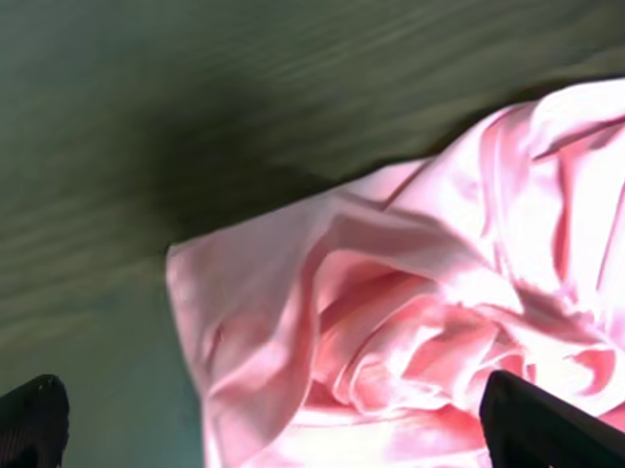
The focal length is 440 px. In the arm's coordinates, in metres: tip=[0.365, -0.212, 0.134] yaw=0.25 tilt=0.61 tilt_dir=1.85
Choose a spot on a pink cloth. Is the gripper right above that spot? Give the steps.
Pink cloth: pixel (398, 252)
Where the gripper would land: (266, 357)
Error right in the picture ≈ 0.057 m
Error up in the picture ≈ 0.043 m
Picture right, in the arm's axes = (cos(yaw), sin(yaw)) = (cos(0.25), sin(0.25)) = (0.969, 0.247)
Picture up, in the arm's axes = (-sin(yaw), cos(yaw)) = (-0.247, 0.969)
Move = error right * picture right + error up * picture up = 0.057 * (0.969, 0.247) + 0.043 * (-0.247, 0.969) = (0.045, 0.056) m
Goal = tip + move = (0.365, -0.212) + (0.045, 0.056) = (0.410, -0.156) m
Length of the move = sqrt(0.045^2 + 0.056^2) = 0.072 m
Lined up (within 0.02 m)? 0.072 >= 0.02, so no
